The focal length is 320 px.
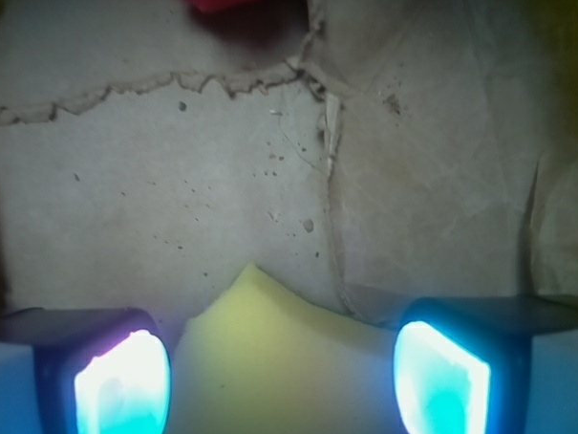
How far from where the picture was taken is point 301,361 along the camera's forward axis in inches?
3.71

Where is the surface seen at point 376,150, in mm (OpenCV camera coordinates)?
(26, -20, 96)

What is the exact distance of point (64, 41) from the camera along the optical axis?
0.283ft

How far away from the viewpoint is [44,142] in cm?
8.6

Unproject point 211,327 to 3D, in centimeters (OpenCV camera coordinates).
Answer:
(-2.3, 3.3, 9.2)

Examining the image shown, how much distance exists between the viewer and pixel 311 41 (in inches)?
3.31

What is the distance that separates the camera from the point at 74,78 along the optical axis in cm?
8.7

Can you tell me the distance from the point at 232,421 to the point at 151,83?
0.340 feet

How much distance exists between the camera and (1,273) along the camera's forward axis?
83 mm

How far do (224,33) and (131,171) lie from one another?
50mm

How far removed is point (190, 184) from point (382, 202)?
57 millimetres

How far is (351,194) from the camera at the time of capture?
3.75 inches

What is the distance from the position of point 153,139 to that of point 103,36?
35 millimetres

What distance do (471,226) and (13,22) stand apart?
0.511 ft

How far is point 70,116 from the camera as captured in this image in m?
0.087

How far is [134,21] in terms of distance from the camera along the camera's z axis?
0.089 metres

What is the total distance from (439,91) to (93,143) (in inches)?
4.15

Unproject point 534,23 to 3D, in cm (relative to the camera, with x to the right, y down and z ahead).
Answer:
(7.3, -5.7, 8.7)
